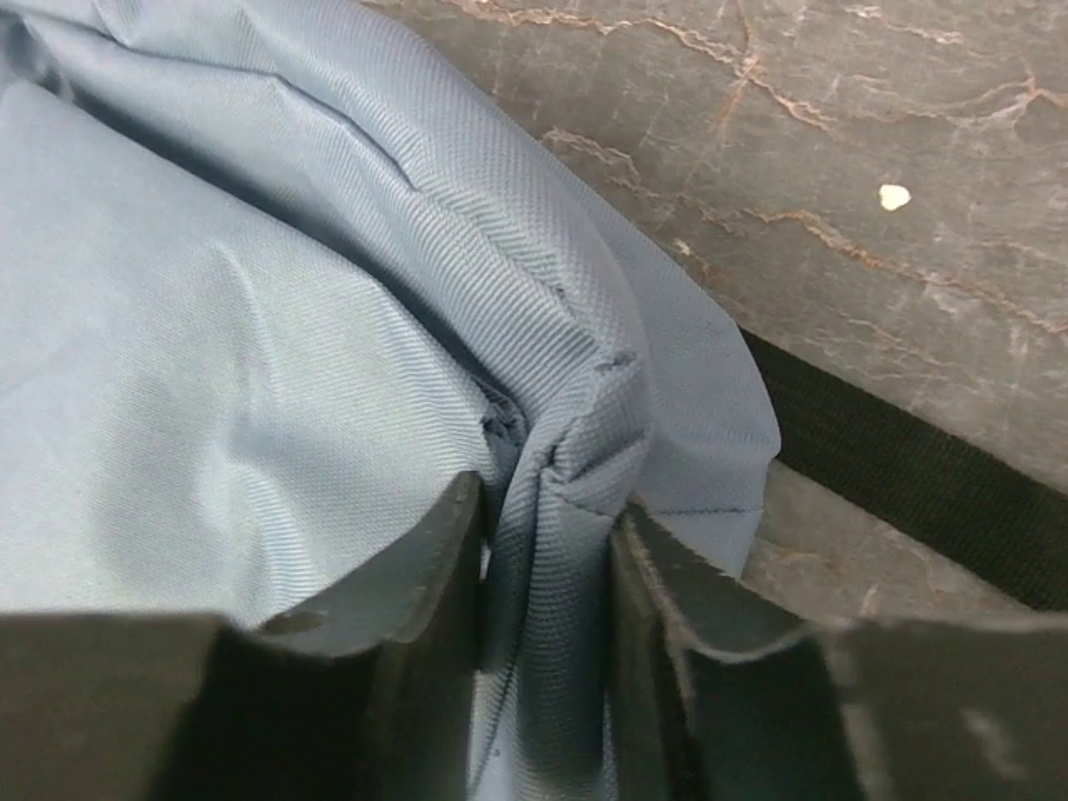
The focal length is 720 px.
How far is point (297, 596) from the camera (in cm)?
18.0
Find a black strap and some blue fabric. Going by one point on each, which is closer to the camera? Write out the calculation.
Black strap: pixel (1055, 551), depth ≈ 15.6 cm
Blue fabric: pixel (299, 301), depth ≈ 18.1 cm
Depths: 15.6 < 18.1
Closer: black strap
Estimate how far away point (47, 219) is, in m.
0.22
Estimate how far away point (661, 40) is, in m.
0.21
